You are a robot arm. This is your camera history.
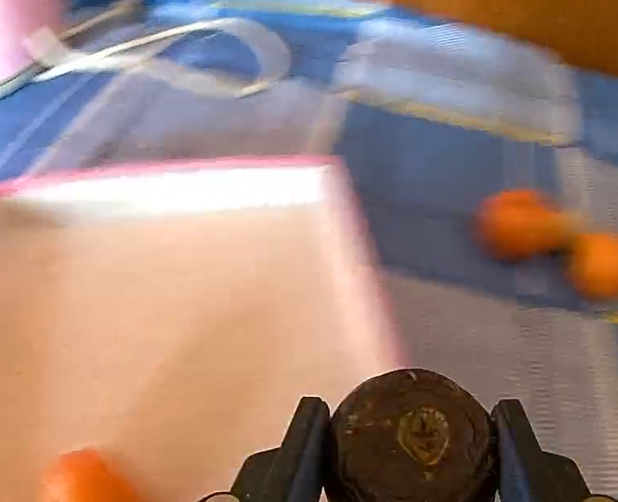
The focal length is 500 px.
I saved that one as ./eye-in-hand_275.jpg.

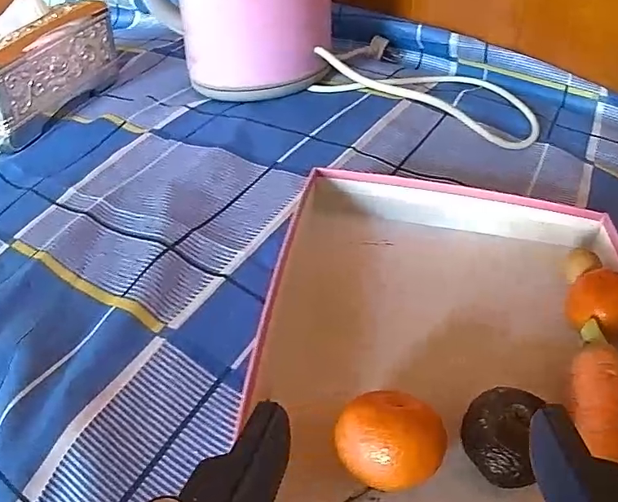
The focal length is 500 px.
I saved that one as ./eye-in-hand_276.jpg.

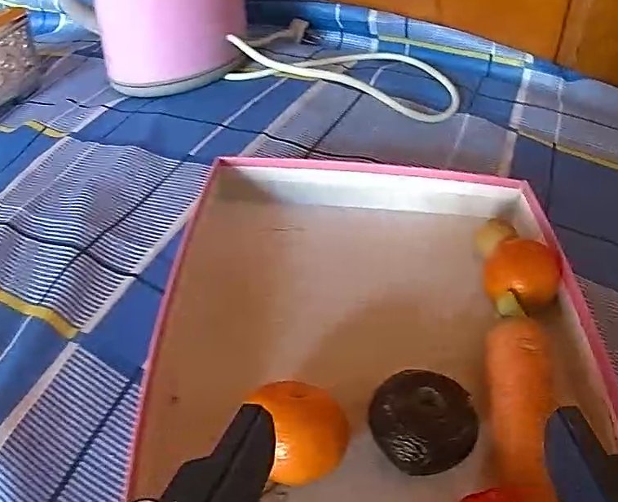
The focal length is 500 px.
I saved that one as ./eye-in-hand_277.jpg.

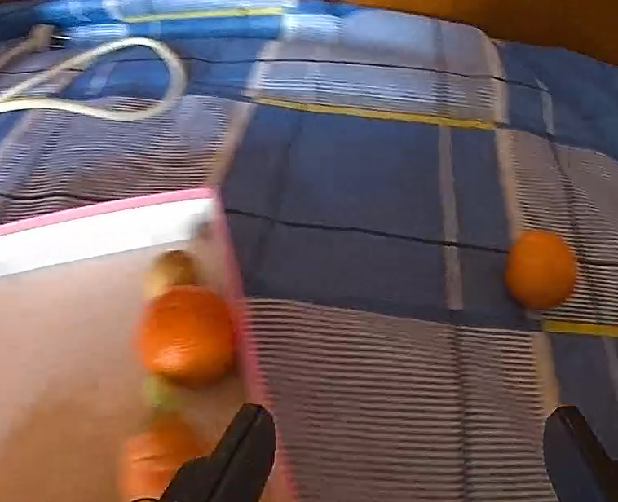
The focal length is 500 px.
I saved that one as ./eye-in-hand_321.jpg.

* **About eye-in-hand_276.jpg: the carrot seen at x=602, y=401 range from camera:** 17.5 centimeters
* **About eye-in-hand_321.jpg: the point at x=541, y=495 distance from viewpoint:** 16.0 centimeters
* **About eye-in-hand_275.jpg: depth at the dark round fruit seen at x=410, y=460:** 9.8 centimeters
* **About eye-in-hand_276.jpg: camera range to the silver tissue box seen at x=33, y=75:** 40.4 centimeters
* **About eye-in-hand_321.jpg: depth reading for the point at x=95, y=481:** 16.3 centimeters
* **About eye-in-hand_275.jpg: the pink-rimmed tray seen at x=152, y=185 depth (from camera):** 24.3 centimeters
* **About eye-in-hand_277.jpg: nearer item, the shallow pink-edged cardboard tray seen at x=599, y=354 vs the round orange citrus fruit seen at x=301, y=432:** The round orange citrus fruit
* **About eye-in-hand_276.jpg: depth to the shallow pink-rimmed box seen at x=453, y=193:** 28.4 centimeters
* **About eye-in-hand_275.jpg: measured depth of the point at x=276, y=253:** 24.2 centimeters
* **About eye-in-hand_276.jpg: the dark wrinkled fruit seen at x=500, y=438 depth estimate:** 16.9 centimeters
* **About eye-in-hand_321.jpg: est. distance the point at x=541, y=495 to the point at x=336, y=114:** 25.7 centimeters
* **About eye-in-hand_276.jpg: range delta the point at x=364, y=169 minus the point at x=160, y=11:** -9.2 centimeters
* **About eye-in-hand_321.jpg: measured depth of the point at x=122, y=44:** 39.6 centimeters
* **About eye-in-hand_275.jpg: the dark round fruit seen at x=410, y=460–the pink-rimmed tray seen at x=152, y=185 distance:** 19.3 centimeters
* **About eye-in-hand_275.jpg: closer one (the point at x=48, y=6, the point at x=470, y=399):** The point at x=470, y=399
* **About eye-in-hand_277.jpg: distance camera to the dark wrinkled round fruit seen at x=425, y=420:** 17.3 centimeters
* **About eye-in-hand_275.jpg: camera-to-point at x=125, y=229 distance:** 24.7 centimeters
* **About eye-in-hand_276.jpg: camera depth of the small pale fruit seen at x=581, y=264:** 24.9 centimeters
